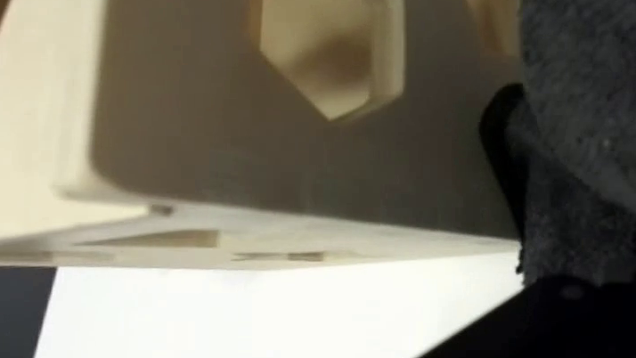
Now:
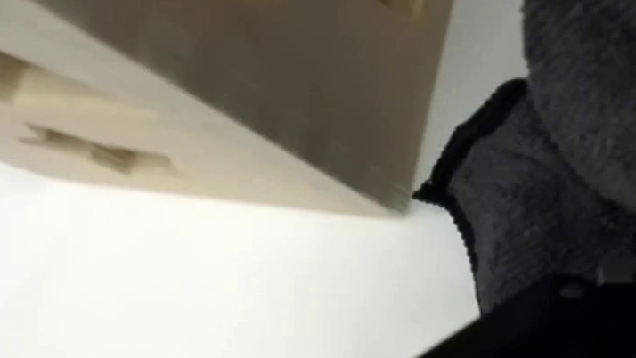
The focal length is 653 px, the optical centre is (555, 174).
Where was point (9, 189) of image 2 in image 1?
[234, 286]
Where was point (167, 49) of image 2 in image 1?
[326, 190]
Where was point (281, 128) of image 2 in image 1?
[439, 215]
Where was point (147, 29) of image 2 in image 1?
[306, 180]
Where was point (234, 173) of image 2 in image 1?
[408, 249]
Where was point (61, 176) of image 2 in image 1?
[270, 269]
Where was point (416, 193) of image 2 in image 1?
hidden
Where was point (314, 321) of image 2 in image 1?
out of view
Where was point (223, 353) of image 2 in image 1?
out of view
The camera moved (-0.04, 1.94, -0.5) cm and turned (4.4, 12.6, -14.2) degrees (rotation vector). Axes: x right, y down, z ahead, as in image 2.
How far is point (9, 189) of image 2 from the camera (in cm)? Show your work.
Same point in image 1: (234, 286)
Lens distortion: small
With the camera's turn undone = (234, 286) rotated by (-4.4, -12.6, 14.2) degrees = (-3, 243)
Shift in y = 243 - 189 = 54 px
Pixels from centre = 243 - 174 = 69 px
Depth = (focal length * move down - pixels from centre * move ahead) / shift = (653 * 1.94 - 69 * (-0.5)) / 54 = (1266.82 - (-34.5)) / 54 = 1301.32 / 54 = 24.1 cm
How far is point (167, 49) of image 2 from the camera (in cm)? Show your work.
Same point in image 1: (326, 190)
Lens distortion: small
With the camera's turn undone = (326, 190) rotated by (-4.4, -12.6, 14.2) degrees = (146, 162)
Shift in y = 162 - 49 = 113 px
Pixels from centre = 162 - 174 = -12 px
Depth = (focal length * move down - pixels from centre * move ahead) / shift = (653 * 1.94 - (-12) * (-0.5)) / 113 = (1266.82 - 6) / 113 = 1260.82 / 113 = 11.2 cm
